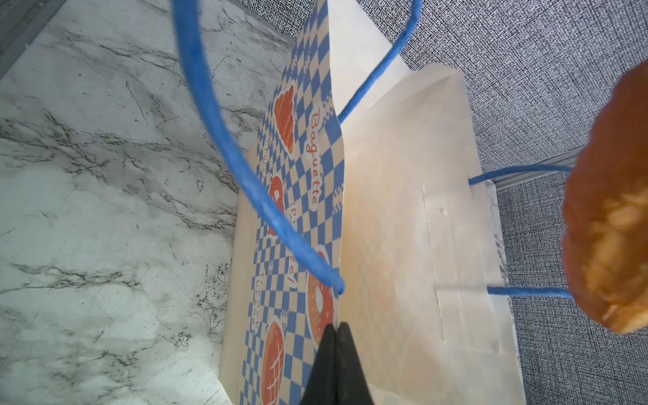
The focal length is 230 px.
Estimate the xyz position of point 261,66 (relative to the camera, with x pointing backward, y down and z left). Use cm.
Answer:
(-41.2, -23.7, 12.6)

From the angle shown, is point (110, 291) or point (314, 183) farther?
point (110, 291)

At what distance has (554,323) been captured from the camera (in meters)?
0.636

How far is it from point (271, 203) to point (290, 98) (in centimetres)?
9.9

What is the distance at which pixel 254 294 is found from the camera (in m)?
0.190

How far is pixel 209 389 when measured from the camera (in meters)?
0.269

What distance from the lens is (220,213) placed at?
0.316 meters

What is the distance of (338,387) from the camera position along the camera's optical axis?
0.212 feet

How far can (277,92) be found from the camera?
173mm

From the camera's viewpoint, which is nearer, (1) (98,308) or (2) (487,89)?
(1) (98,308)

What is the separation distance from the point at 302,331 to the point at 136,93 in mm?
358

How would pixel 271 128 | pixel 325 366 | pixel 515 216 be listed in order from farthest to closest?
pixel 515 216
pixel 271 128
pixel 325 366

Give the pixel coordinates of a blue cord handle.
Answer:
(225, 140)

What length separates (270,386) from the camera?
0.445 ft

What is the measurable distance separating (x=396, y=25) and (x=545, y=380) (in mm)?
932

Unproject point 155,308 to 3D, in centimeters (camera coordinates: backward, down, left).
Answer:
(-25.8, 11.0, 20.1)

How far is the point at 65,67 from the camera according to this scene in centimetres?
26.2

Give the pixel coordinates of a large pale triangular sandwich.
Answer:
(610, 210)

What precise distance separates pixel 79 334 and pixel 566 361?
39.14 inches
